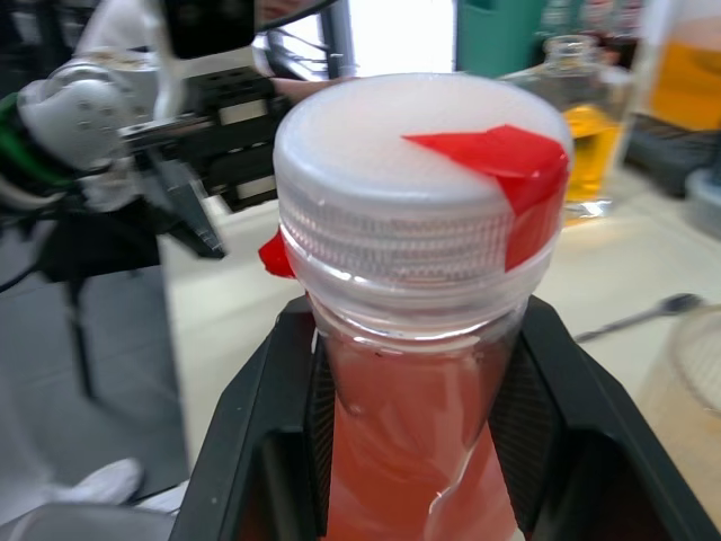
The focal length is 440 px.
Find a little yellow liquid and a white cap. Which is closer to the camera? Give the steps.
Little yellow liquid: at (594, 132), depth ≈ 32.5 cm
White cap: at (372, 267), depth ≈ 5.5 cm
Compare the depths: 5.5 < 32.5
Closer to the camera: white cap
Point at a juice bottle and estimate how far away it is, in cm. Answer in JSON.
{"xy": [407, 312], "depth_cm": 5.7}
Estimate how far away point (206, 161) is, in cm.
18.5
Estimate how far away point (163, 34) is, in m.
0.173
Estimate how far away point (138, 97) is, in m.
0.258
